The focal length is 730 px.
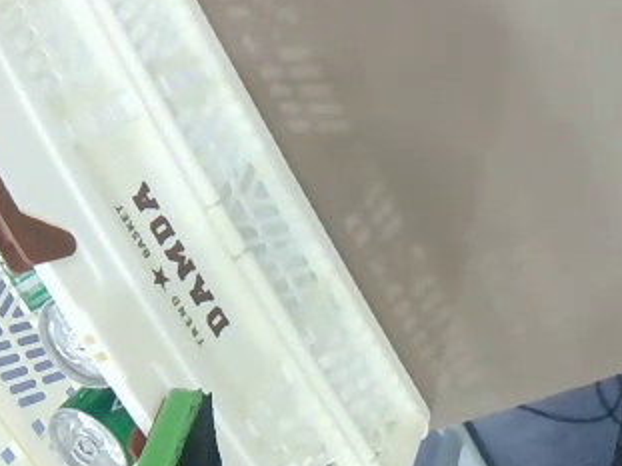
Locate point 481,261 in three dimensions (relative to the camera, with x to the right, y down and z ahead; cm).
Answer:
(9.5, 1.6, 40.1)

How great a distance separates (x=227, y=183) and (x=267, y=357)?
0.293 ft

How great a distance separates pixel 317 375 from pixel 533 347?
136 mm

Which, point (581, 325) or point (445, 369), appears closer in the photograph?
point (581, 325)

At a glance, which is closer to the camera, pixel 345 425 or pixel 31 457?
pixel 345 425

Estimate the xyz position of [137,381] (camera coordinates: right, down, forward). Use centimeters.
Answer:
(-6.4, 5.4, 25.7)

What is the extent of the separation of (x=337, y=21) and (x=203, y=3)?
80 millimetres

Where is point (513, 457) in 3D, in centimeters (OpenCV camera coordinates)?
(44.1, 50.1, 151.6)

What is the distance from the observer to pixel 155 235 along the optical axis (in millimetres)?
305

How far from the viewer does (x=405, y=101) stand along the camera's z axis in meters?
0.379

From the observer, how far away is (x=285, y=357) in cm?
35.1

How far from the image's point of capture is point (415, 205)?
15.76 inches

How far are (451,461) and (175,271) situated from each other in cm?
137.7

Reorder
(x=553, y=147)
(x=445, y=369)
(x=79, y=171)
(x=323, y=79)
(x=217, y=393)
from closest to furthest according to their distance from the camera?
(x=79, y=171)
(x=217, y=393)
(x=553, y=147)
(x=323, y=79)
(x=445, y=369)

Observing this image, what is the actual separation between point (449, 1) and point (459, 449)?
4.374ft

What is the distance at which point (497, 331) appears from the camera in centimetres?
41.5

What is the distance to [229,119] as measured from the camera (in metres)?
0.385

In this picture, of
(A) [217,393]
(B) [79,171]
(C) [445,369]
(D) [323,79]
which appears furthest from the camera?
(C) [445,369]

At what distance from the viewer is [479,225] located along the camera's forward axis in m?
0.393

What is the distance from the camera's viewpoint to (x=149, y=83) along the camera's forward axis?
329 mm

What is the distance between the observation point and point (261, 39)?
1.283 ft

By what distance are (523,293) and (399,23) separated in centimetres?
16.7

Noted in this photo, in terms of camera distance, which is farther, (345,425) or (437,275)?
(437,275)
